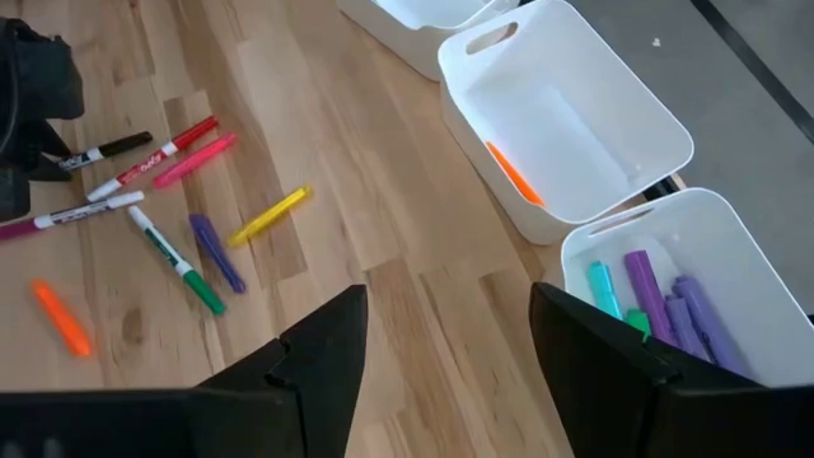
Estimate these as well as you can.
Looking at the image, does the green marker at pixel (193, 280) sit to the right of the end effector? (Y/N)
N
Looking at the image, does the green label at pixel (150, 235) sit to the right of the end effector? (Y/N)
N
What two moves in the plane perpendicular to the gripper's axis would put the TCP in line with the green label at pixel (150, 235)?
0.247 m left / 0.078 m down
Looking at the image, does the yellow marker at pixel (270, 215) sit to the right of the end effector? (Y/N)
N
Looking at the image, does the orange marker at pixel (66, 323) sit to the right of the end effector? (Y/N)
N
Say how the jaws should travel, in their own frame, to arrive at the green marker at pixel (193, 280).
0.198 m left / 0.108 m down / 0.217 m forward
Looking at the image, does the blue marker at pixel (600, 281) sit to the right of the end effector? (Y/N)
Y
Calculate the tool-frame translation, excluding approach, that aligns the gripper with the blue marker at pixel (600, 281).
0.145 m right / 0.104 m down
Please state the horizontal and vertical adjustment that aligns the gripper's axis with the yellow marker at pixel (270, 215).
0.141 m left / 0.063 m down
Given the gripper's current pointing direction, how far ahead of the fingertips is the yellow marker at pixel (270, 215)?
0.258 m
